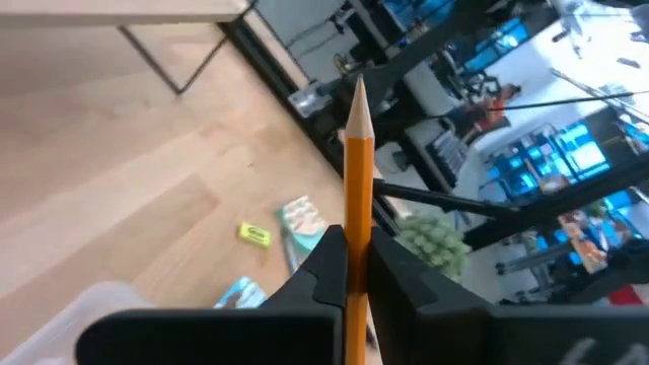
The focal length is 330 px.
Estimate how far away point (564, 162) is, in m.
4.263
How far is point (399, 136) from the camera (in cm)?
101.9
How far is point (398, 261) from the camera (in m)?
0.079
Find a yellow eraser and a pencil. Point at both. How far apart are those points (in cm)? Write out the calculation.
Yellow eraser: pixel (256, 234), depth: about 41.2 cm
Pencil: pixel (359, 133), depth: about 8.3 cm
Offset across the image: about 12.2 cm
Depth offset = 41.2 - 8.3 = 32.9 cm
Distance = sqrt(offset across the image^2 + depth offset^2) = sqrt(12.2^2 + 32.9^2) = 35.1 cm
